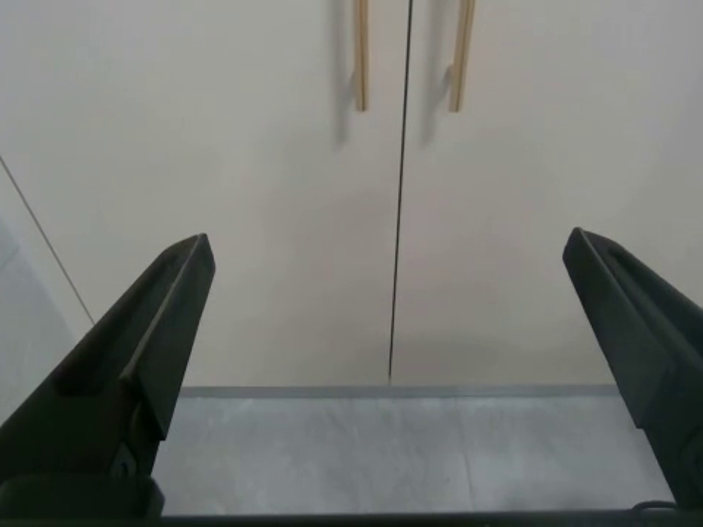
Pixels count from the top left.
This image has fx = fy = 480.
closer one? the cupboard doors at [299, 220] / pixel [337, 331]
the cupboard doors at [299, 220]
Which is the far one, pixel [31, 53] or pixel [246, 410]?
pixel [246, 410]
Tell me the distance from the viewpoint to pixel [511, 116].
~429 millimetres
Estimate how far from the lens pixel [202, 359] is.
~666 millimetres
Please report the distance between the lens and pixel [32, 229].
~515 millimetres
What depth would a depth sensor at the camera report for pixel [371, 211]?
~500 millimetres
